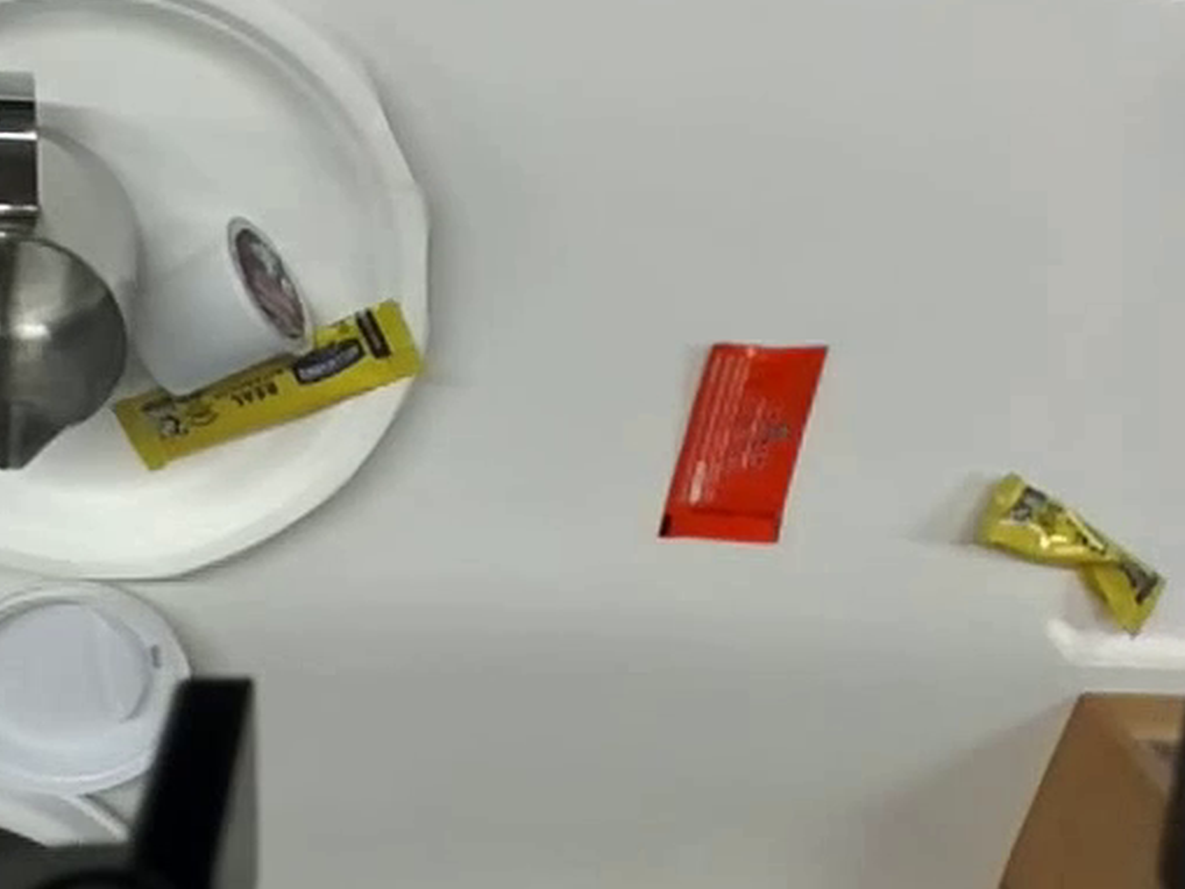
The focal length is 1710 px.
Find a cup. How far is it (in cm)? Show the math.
Position in the image: (226, 315)
Edges: (185, 258), (244, 366)
Apparent size = √((244 - 185)² + (366 - 258)²) = 123 px
Actual size ≈ 3.9 cm
Depth = focal length · actual size / apparent size = 1710 · 3.9 / 123 = 54.2 cm
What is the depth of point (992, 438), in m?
0.659
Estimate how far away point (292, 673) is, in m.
0.667
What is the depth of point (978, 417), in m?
0.653
